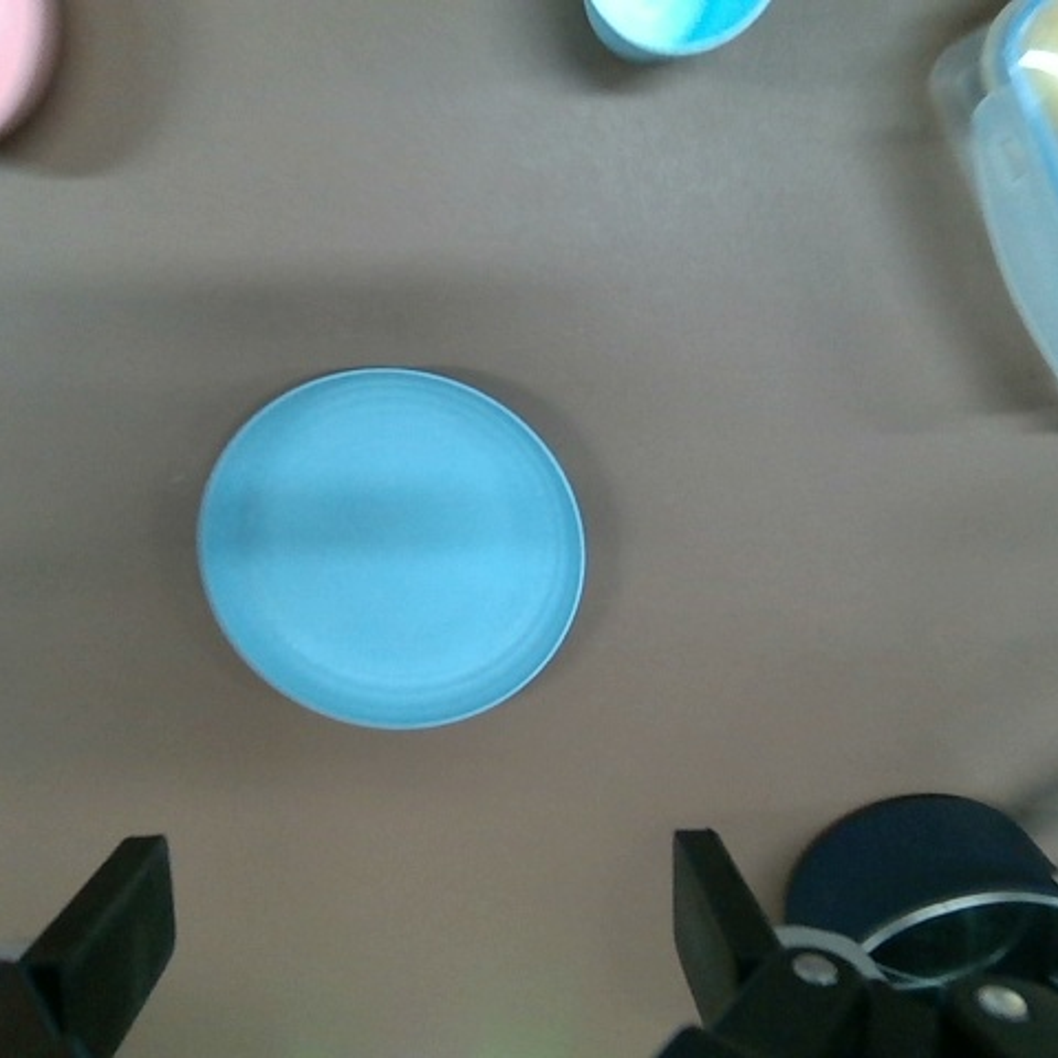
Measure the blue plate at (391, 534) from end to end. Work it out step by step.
Physical size ≈ 20.2 cm
Edge pixels: (199, 547), (583, 547)
Size in pixels = 583 − 199 = 384 px
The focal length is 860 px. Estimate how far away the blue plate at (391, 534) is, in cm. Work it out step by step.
Depth = focal length × physical size / size in pixels = 860 × 20.2 / 384 = 45.2 cm
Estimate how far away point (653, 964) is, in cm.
56.3
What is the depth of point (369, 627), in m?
0.48
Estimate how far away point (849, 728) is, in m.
0.50
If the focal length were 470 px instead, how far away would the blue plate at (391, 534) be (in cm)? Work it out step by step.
Depth = focal length × physical size / size in pixels = 470 × 20.2 / 384 = 24.7 cm
